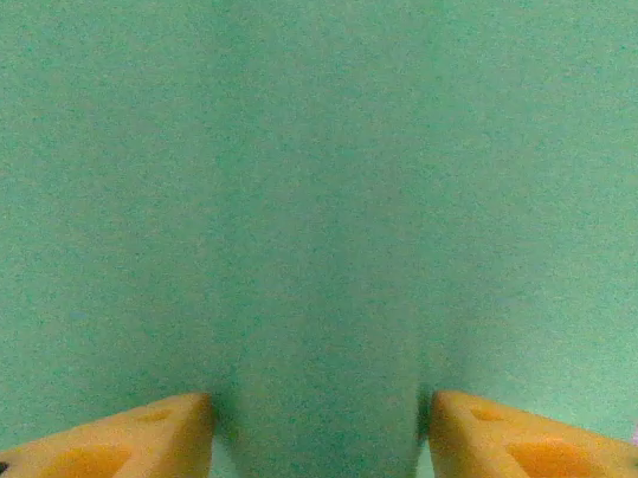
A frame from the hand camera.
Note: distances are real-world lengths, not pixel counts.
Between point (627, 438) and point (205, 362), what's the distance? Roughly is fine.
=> distance from point (627, 438) to point (205, 362) is roughly 94 millimetres
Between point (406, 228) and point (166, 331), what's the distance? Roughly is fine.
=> distance from point (406, 228) to point (166, 331) is roughly 49 millimetres
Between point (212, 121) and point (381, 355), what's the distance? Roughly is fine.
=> distance from point (212, 121) to point (381, 355) is roughly 52 millimetres
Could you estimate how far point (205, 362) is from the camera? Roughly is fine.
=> In camera coordinates, point (205, 362) has a depth of 90 millimetres.
